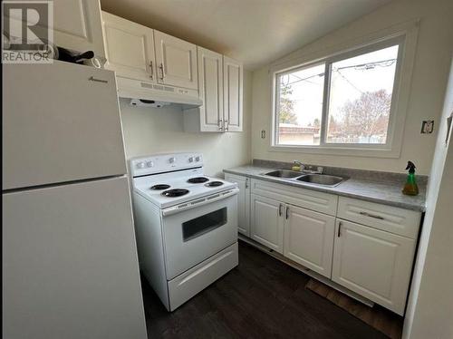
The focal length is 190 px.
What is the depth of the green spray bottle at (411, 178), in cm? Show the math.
Edges: (412, 162), (408, 195)
Actual size ≈ 24.5 cm
Size in pixels = √((412 − 408)² + (195 − 162)²) = 33 px
Distance from the camera = focal length × actual size ÷ size in pixels = 190 × 24.5 ÷ 33 = 141.1 cm
